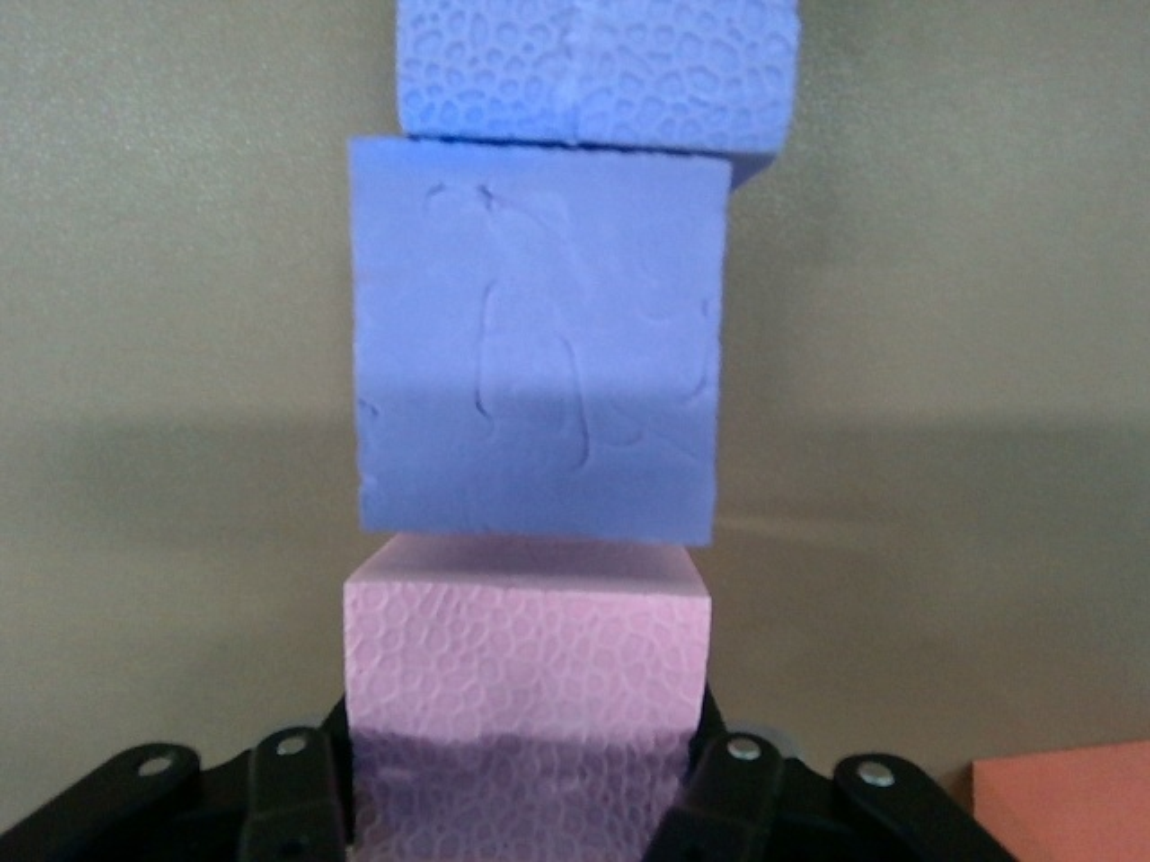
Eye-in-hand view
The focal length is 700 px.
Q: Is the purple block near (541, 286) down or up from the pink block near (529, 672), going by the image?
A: up
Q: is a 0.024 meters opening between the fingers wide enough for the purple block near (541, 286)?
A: no
